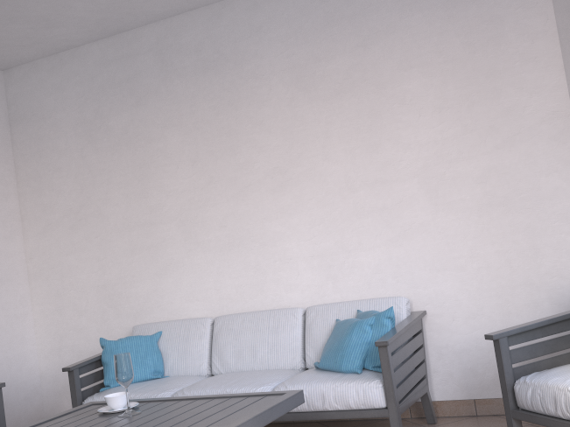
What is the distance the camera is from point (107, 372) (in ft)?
16.6

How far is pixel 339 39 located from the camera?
4982 millimetres

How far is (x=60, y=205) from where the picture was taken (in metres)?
5.95

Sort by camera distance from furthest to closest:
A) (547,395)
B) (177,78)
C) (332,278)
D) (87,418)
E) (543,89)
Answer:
(177,78) > (332,278) > (543,89) > (87,418) > (547,395)

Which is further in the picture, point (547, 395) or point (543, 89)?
point (543, 89)

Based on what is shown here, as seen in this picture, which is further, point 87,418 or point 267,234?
point 267,234

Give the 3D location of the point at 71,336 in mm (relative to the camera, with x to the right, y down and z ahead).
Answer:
(-1643, 946, 5927)

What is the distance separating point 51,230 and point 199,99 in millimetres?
1645

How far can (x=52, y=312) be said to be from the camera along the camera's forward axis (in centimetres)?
600

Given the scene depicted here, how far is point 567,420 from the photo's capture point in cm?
336

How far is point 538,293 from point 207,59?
2.66 meters

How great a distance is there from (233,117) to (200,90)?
336 millimetres

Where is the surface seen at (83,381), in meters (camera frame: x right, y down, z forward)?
(-1.31, 1.09, 5.01)

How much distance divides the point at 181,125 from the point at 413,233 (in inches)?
72.0

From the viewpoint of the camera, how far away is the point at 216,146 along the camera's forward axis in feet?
17.6

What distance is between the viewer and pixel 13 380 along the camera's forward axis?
229 inches

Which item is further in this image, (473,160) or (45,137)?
(45,137)

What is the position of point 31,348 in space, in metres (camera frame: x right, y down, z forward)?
(-1.99, 1.06, 6.02)

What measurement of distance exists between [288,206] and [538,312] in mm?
1674

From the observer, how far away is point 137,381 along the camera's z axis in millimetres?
5049

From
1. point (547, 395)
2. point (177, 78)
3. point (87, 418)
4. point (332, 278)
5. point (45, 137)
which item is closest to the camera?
point (547, 395)

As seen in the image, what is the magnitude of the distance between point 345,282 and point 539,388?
1.71 metres

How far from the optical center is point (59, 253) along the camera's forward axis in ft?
19.6
